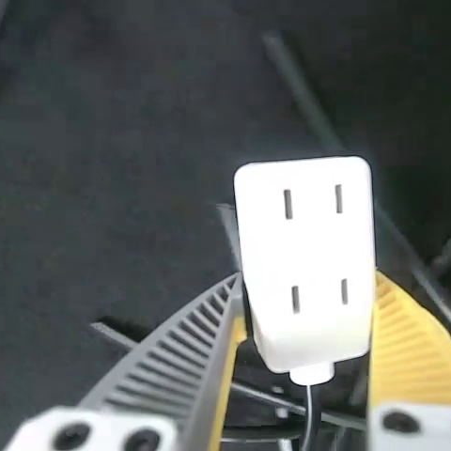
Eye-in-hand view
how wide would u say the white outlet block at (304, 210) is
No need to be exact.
3 centimetres
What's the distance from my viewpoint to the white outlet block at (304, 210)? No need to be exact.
10 centimetres
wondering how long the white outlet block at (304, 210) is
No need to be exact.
6 centimetres
